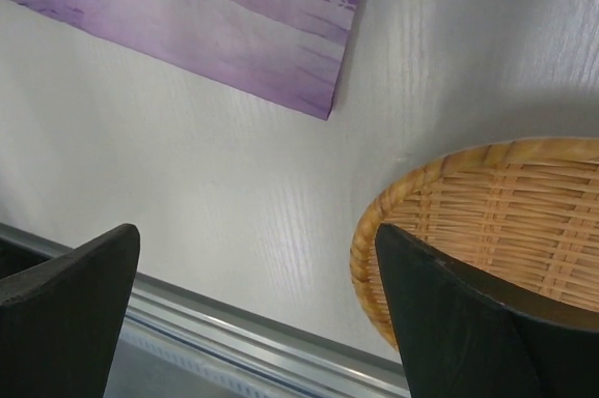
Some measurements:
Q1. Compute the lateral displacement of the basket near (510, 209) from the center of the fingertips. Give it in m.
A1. Estimate: 0.103m right.

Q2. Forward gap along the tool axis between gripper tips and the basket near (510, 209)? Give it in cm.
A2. 1.4cm or so.

